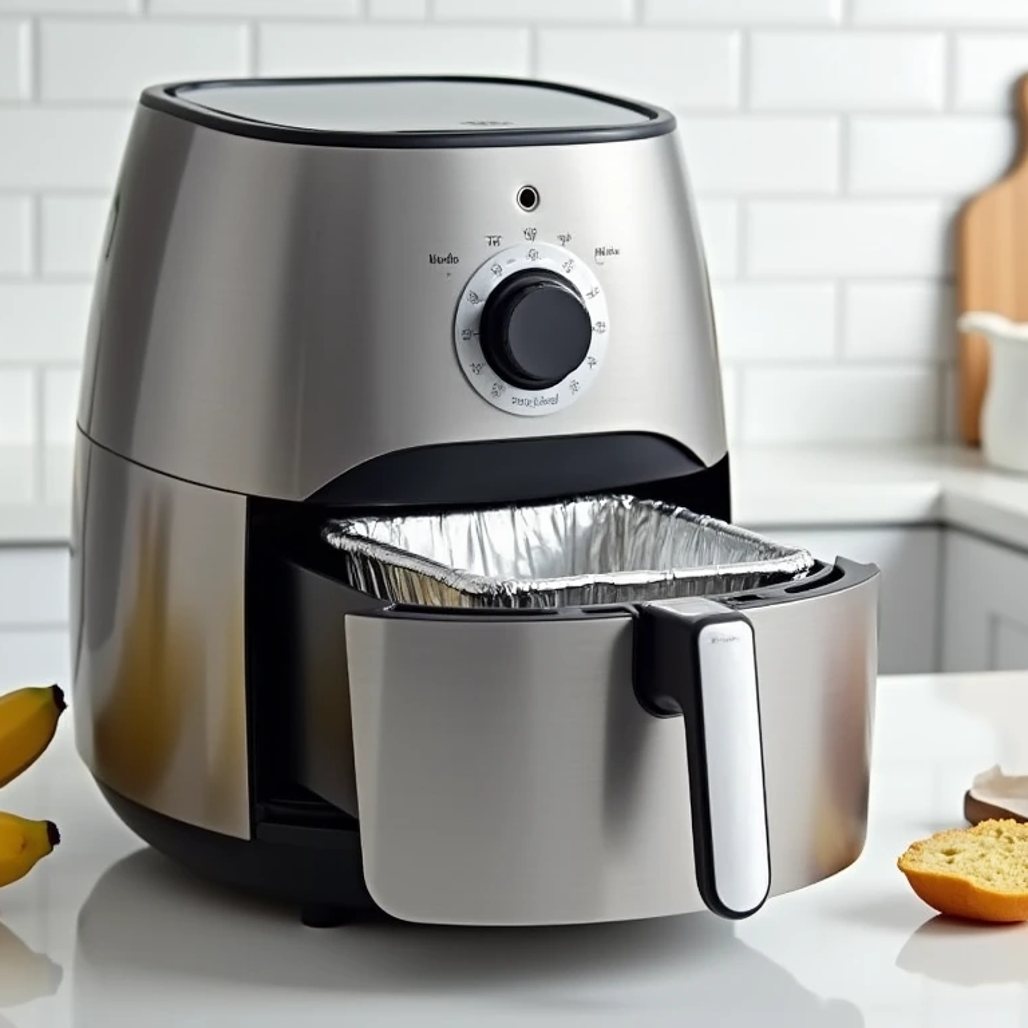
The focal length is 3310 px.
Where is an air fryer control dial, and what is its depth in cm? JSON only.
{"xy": [530, 328], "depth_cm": 116.6}
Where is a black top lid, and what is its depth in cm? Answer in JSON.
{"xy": [410, 109], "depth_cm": 123.6}
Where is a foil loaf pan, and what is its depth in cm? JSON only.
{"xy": [560, 554], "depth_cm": 126.5}
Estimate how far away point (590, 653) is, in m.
1.067
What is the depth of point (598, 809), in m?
1.079
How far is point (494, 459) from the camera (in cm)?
119.1
